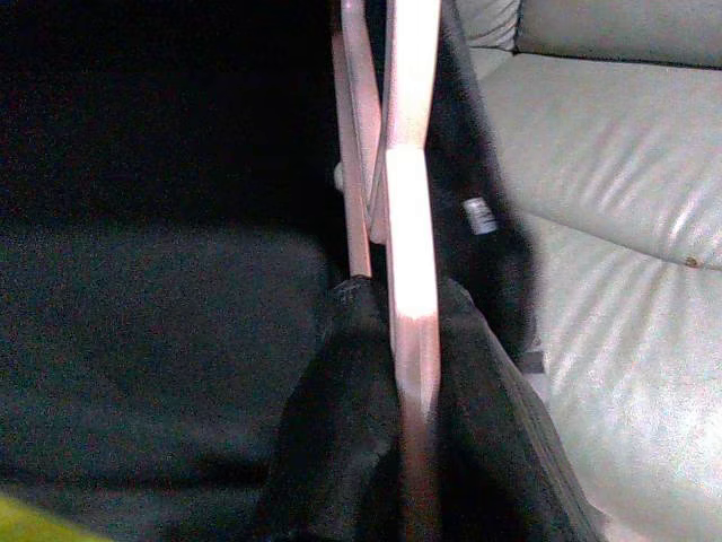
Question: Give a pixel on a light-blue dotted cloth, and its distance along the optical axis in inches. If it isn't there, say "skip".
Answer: skip

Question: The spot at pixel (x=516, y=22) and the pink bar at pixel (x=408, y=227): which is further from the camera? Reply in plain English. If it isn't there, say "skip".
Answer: Measured from the camera, the farther of the spot at pixel (x=516, y=22) and the pink bar at pixel (x=408, y=227) is the spot at pixel (x=516, y=22).

